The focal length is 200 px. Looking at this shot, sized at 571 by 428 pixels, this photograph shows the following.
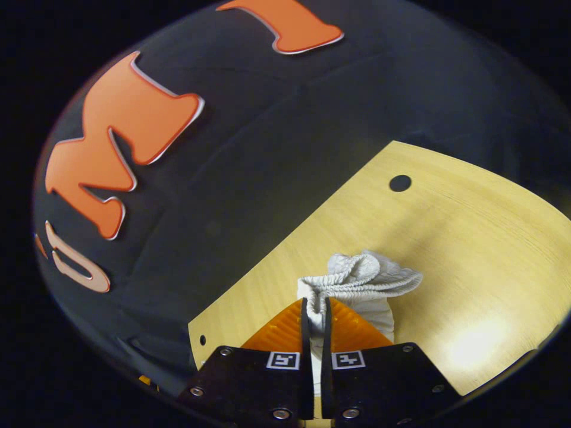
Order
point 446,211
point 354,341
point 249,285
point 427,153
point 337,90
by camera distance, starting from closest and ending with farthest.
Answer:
point 354,341
point 446,211
point 337,90
point 427,153
point 249,285

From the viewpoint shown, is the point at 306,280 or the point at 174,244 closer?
the point at 306,280

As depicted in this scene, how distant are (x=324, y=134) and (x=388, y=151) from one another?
0.817 ft

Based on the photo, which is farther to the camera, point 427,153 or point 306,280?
point 427,153

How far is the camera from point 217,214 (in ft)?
1.348

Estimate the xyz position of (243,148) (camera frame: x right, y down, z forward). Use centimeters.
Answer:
(-8.3, -14.2, 34.0)

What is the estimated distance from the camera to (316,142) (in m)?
0.390

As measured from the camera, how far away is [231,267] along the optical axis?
532 mm

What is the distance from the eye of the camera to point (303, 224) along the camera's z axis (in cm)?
53.4

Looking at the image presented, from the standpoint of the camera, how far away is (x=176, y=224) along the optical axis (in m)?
0.382

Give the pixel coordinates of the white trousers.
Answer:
(370,309)

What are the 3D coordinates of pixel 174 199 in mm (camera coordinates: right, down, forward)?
(-232, -35, 347)

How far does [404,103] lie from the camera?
37.7 cm

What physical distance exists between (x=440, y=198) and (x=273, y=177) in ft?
1.174

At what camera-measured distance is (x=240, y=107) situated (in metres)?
0.286

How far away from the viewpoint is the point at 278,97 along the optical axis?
29.5cm

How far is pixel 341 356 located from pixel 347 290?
0.298 feet

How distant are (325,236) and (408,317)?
0.284 metres
